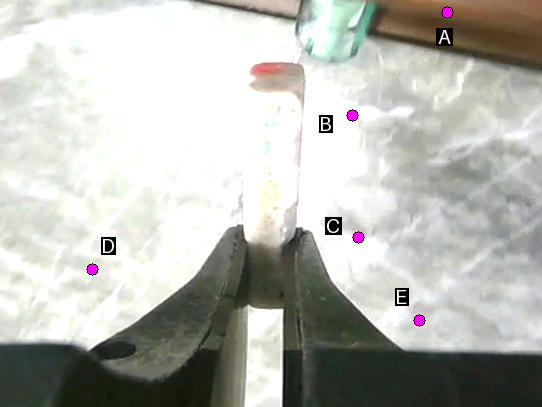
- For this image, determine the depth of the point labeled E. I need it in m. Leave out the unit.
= 0.219
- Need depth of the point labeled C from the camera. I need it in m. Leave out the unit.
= 0.216
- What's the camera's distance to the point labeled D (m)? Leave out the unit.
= 0.266
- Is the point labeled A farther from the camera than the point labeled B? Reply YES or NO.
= NO
